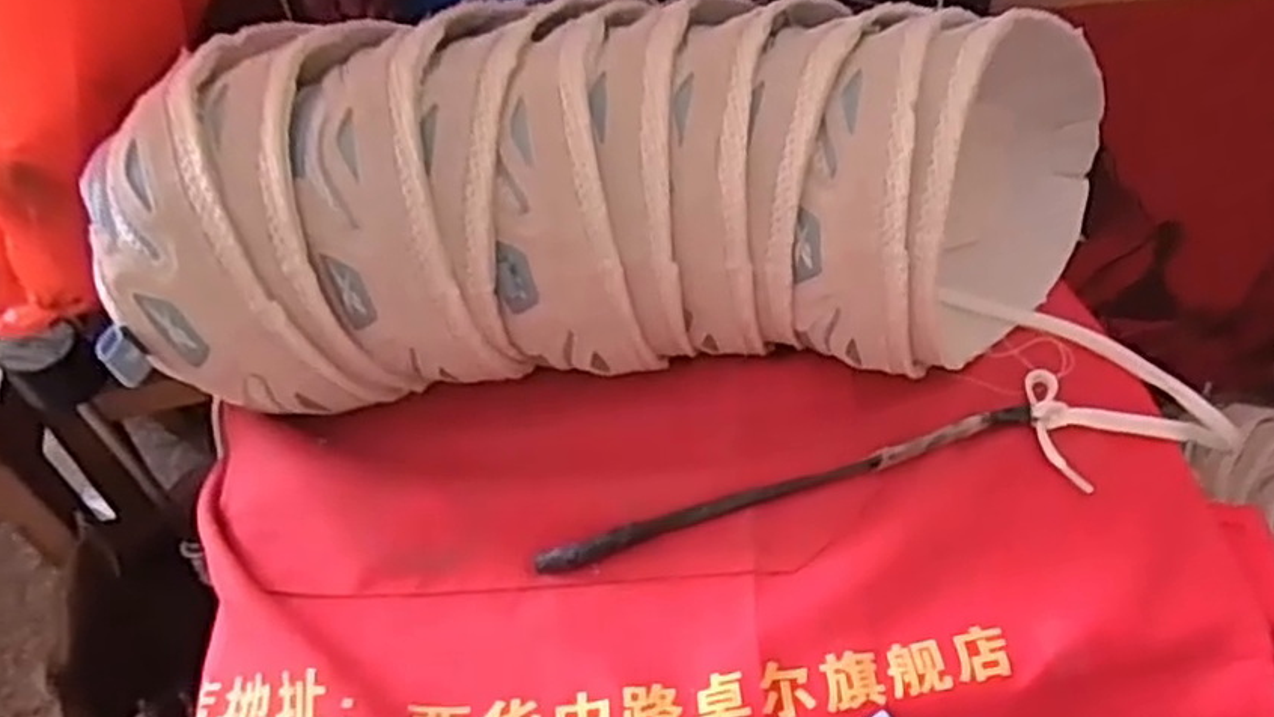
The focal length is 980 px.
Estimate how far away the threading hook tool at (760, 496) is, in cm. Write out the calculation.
Edge pixels: (534, 568), (1030, 411)
Physical size parallel to the image plane ≈ 22.8 cm
Size in pixels = √((1030 − 534)² + (568 − 411)²) = 520 px
Distance = focal length × physical size / size in pixels = 980 × 22.8 / 520 = 43.0 cm
